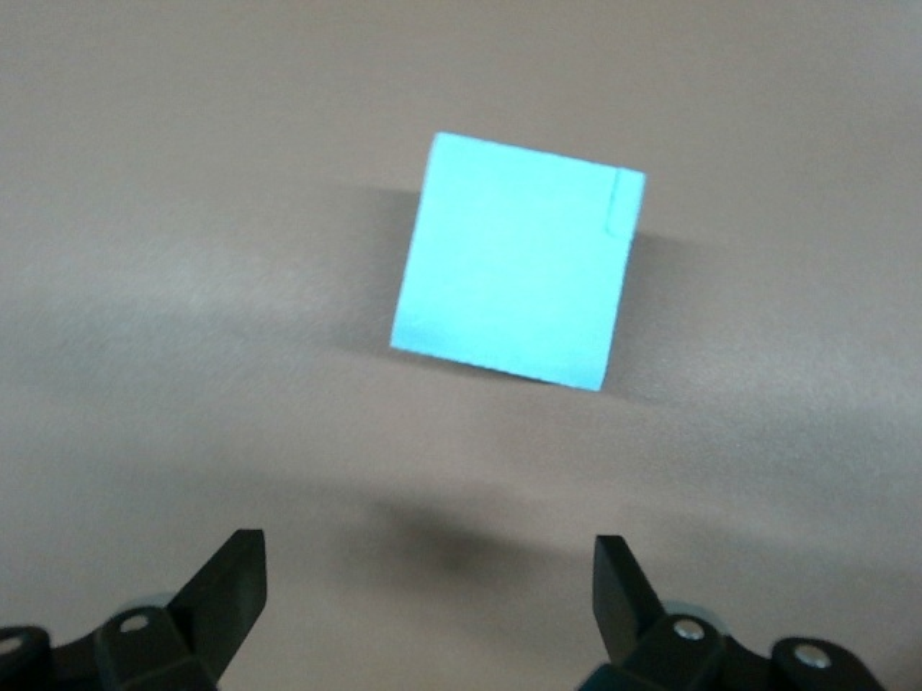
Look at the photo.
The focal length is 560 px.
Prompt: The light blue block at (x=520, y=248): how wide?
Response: The light blue block at (x=520, y=248) measures 0.058 m across.

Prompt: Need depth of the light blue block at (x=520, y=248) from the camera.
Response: The camera depth at the light blue block at (x=520, y=248) is 0.151 m.

